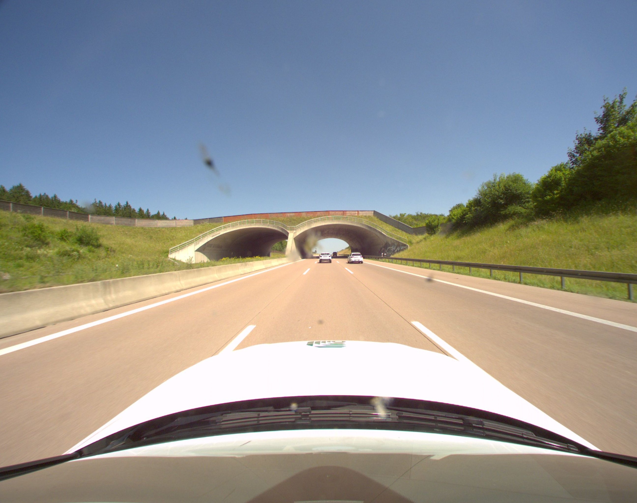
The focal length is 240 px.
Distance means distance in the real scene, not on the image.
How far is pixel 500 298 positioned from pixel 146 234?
64.9m

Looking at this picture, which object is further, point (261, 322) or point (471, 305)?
point (471, 305)

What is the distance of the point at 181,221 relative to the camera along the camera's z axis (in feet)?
201

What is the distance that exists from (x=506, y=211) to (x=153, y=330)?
102 ft

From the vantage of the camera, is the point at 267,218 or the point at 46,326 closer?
the point at 46,326

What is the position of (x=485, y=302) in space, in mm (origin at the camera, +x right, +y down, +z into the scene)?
(4759, 1508, 6988)

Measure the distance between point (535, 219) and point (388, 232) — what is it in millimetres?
31481

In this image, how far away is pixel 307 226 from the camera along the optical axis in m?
57.1

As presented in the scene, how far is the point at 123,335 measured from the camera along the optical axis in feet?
15.0

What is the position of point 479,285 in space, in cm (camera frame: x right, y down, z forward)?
(673, 152, 1027)

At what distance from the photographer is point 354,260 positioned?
2967cm

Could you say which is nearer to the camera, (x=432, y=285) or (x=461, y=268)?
(x=432, y=285)

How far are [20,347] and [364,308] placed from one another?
671 centimetres

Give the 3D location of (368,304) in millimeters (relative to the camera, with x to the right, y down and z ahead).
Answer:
(1312, 1558, 6886)

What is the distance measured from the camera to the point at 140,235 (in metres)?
52.5

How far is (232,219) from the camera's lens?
62843mm

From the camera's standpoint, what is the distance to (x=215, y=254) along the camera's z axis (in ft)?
200

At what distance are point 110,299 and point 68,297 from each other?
1133mm

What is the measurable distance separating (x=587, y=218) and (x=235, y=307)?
2263cm

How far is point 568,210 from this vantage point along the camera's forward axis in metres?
19.5

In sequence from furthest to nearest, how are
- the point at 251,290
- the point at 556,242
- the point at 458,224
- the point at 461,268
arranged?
1. the point at 458,224
2. the point at 461,268
3. the point at 556,242
4. the point at 251,290

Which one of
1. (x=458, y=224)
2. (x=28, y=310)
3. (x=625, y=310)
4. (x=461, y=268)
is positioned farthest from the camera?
(x=458, y=224)

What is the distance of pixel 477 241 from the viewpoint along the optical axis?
24140 mm
